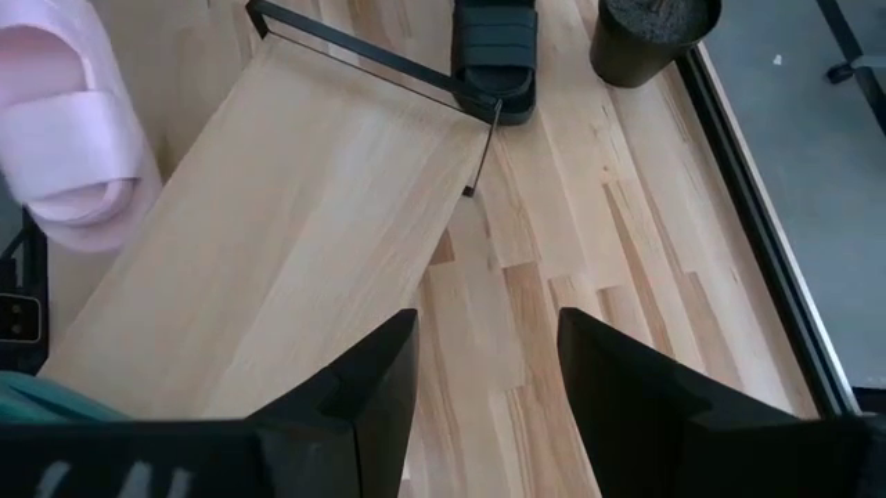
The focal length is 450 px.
Centring the plant pot at x=641, y=42 horizontally in the frame: does it need to travel right or left?
A. left
B. right
-> A
Would a person carrying the plant pot at x=641, y=42 over to the light pink slide have to move it toward the right or the left side of the photo?
A. left
B. right
-> A
The plant pot at x=641, y=42 remains still. In the picture, must the light pink slide travel down or up to get to it?
A. up
B. down
-> A
